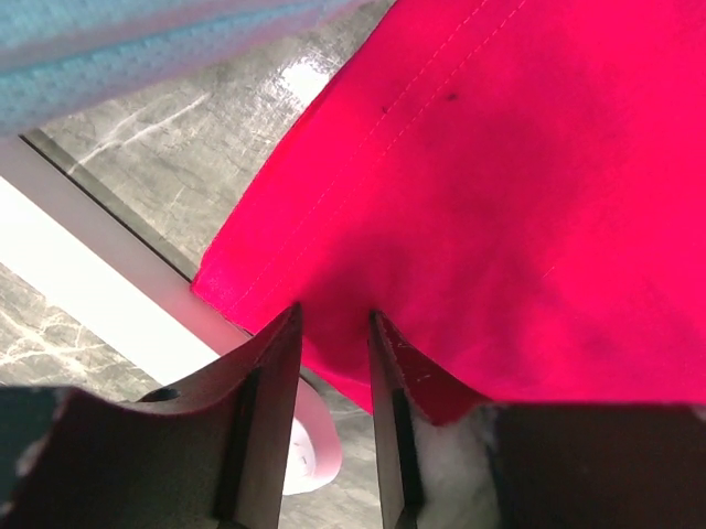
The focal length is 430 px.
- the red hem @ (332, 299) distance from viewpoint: 14.7 cm.
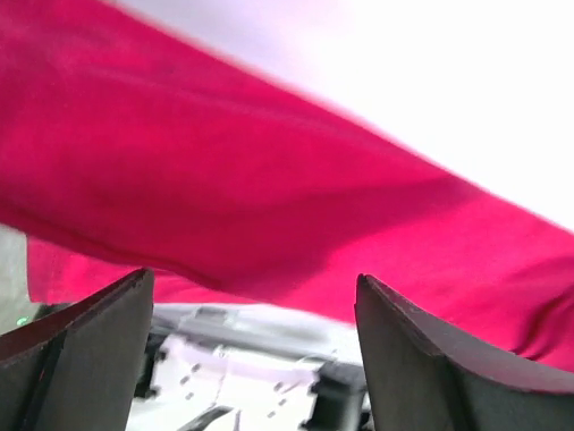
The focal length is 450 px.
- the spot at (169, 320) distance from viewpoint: 91.7 cm.
